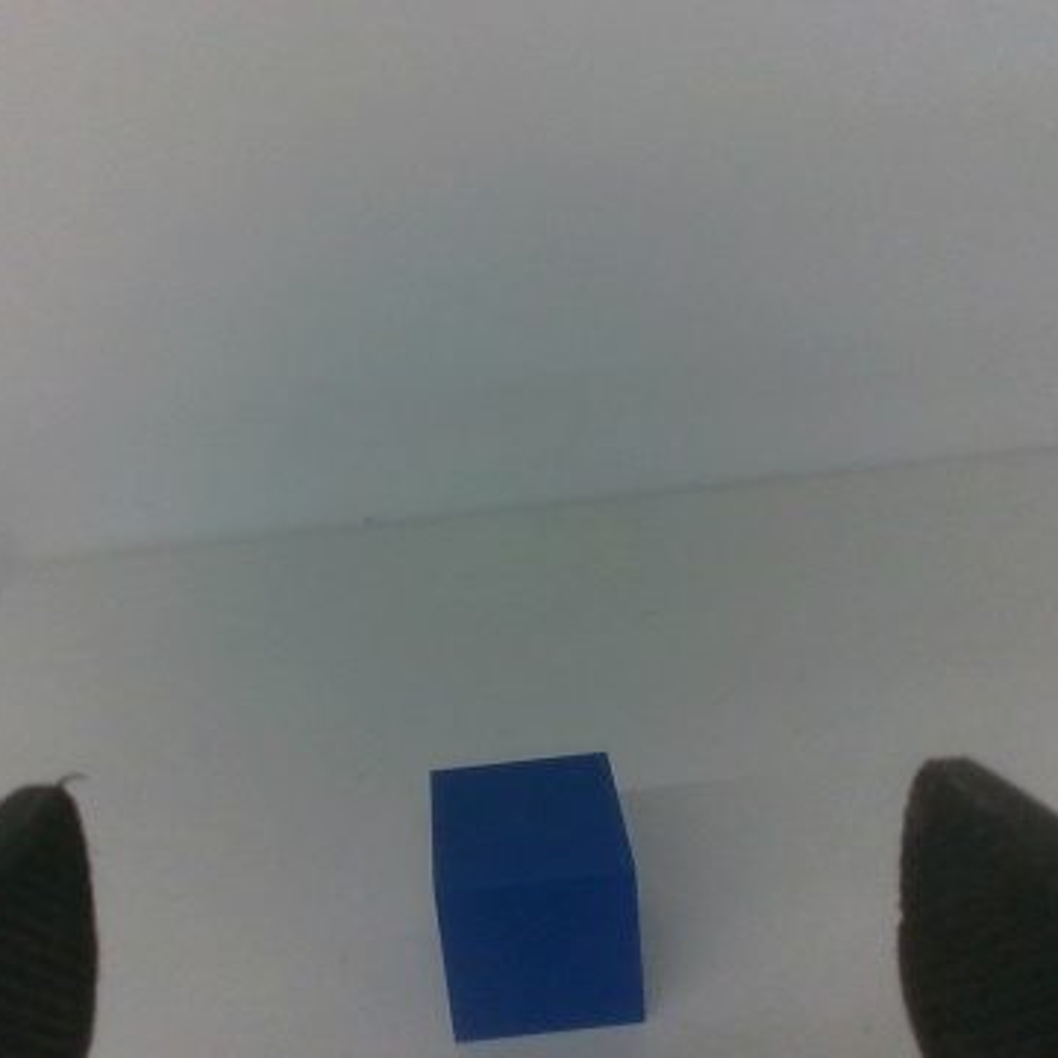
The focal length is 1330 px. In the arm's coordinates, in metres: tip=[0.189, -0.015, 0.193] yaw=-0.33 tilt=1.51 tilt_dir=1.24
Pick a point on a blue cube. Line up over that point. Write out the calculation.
Blue cube: at (533, 862)
Going straight down, the gripper lands: below the picture
Error right in the picture ≈ 0.005 m
Error up in the picture ≈ 0.162 m
Picture right, in the arm's axes = (cos(yaw), sin(yaw)) = (cos(-0.33), sin(-0.33)) = (0.946, -0.324)
Picture up, in the arm's axes = (-sin(yaw), cos(yaw)) = (0.324, 0.946)
Move = error right · picture right + error up · picture up = 0.005 · (0.946, -0.324) + 0.162 · (0.324, 0.946) = (0.057, 0.152) m
New position = tip + move = (0.189, -0.015) + (0.057, 0.152) = (0.246, 0.137) m
Distance to move = √(0.057² + 0.152²) = 0.162 m
Already lined up (within 0.02 m)? 0.162 ≥ 0.02, so no
